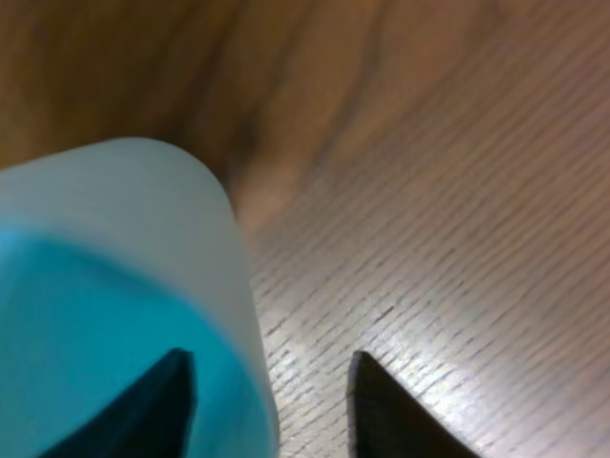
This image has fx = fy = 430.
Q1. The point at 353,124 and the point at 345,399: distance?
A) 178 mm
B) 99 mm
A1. B)

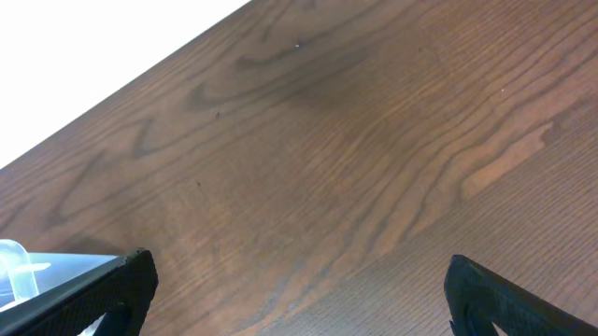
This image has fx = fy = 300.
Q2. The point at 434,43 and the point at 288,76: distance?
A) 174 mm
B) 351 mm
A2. A)

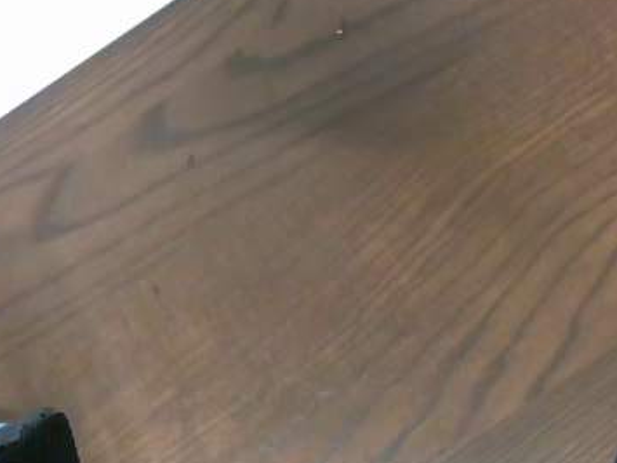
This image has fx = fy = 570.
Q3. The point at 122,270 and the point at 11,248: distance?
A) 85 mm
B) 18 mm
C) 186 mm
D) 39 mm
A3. A)

